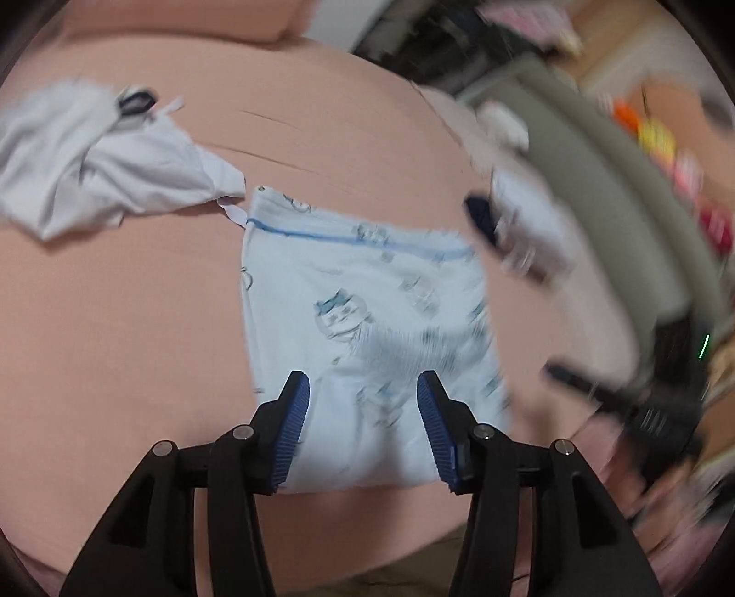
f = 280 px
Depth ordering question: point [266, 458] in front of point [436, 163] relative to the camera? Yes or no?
yes
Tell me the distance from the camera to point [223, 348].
around 15.1 centimeters
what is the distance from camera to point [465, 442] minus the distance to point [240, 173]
around -12.6 centimeters
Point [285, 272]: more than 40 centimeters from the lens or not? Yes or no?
no
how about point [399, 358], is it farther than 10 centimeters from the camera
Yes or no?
yes
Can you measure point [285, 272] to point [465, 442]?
around 16.1 centimeters
